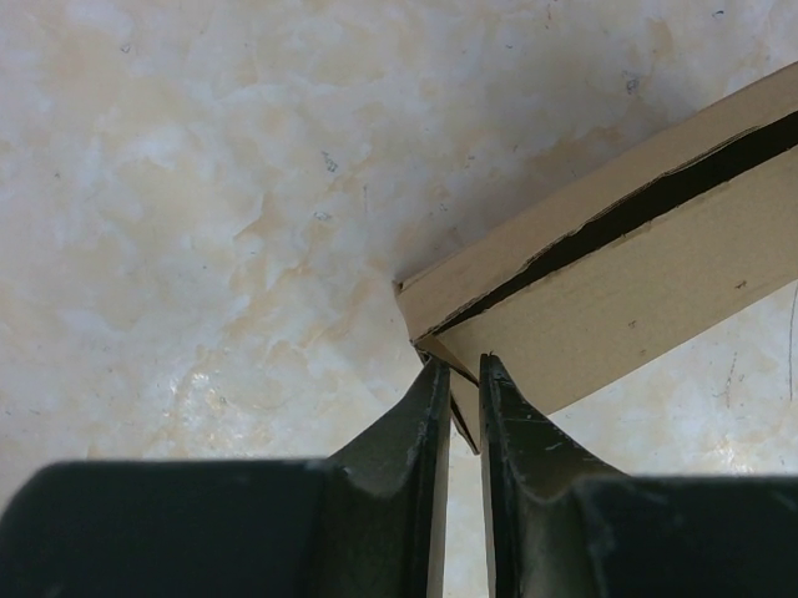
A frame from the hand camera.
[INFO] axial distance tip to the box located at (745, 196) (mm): 62
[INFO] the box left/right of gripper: right
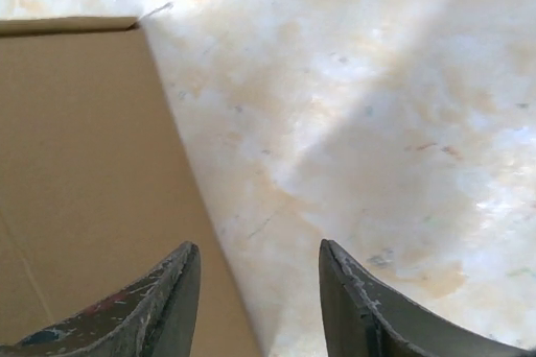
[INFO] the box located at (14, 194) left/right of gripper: left
